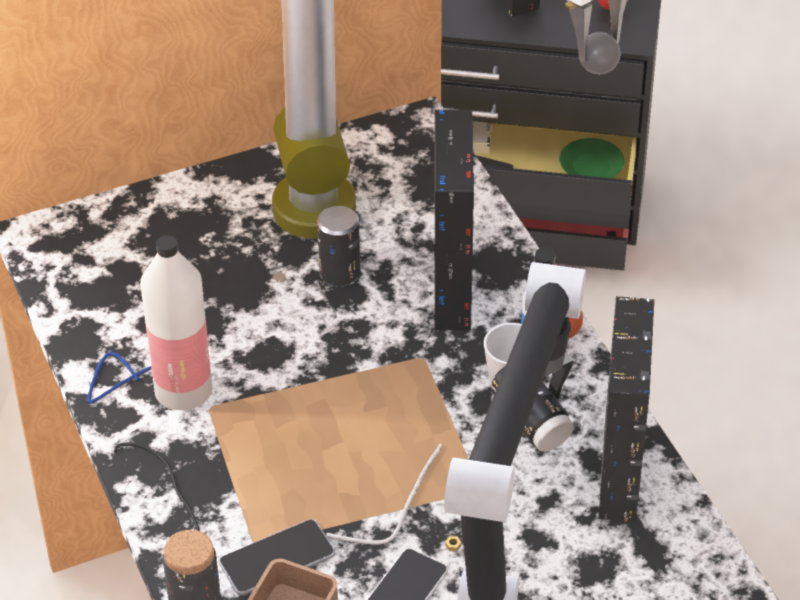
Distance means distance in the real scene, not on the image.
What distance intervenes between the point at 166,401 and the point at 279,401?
170mm

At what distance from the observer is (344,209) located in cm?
348.2

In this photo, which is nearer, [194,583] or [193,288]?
[194,583]

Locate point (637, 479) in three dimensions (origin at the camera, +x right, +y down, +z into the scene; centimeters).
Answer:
(33.5, 25.3, 312.7)

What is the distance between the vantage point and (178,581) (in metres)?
3.00

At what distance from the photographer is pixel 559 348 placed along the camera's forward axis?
3055mm

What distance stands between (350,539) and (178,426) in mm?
342

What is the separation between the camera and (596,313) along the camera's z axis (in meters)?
4.78

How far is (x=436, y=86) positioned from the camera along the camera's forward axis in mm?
3845

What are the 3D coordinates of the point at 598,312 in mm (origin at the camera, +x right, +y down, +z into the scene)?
(428, 27, 4786)

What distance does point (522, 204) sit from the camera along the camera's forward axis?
15.720 feet

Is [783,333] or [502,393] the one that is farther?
[783,333]

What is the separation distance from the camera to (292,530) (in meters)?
3.18

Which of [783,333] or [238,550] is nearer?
[238,550]

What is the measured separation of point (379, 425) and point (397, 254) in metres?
0.37

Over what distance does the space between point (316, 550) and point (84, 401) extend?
0.47 meters

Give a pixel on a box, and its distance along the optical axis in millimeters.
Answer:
[626,408], 3024 millimeters

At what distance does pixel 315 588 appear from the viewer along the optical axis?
3.09m
